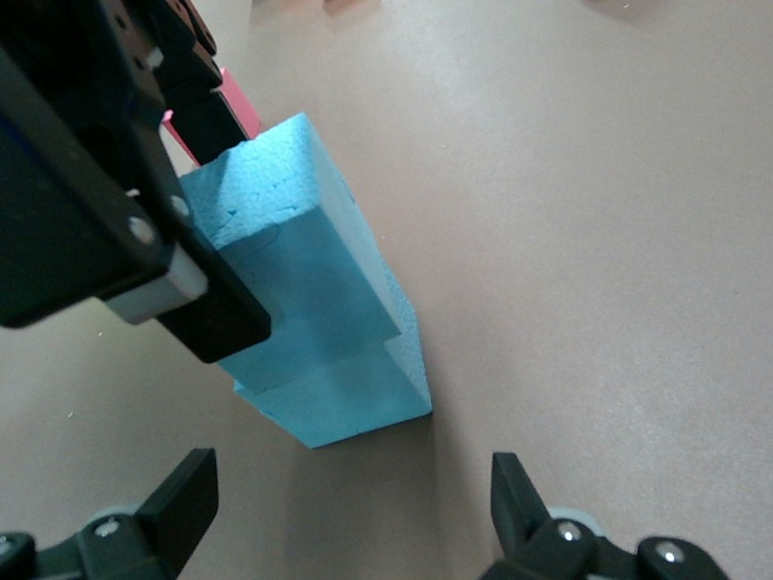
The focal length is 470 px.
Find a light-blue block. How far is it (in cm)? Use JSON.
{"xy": [272, 202], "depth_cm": 12.7}
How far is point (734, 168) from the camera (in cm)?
22.4
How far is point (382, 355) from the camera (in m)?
0.172
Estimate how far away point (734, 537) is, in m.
0.143
